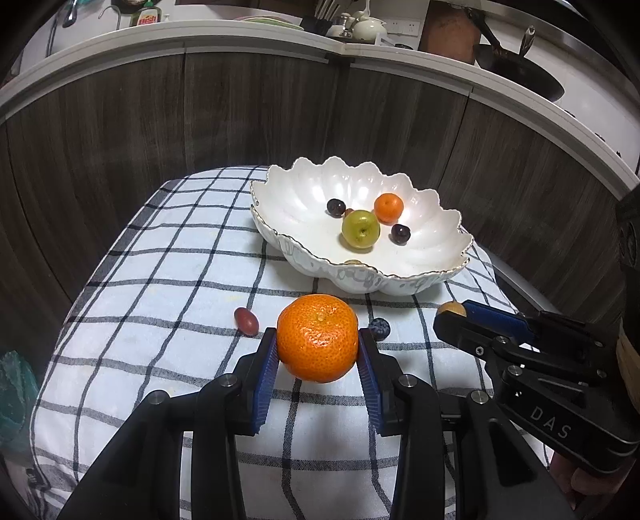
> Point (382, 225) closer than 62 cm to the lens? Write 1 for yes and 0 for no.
1
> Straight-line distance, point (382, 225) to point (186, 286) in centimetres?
28.3 cm
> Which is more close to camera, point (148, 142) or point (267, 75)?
point (148, 142)
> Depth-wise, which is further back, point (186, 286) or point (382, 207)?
point (382, 207)
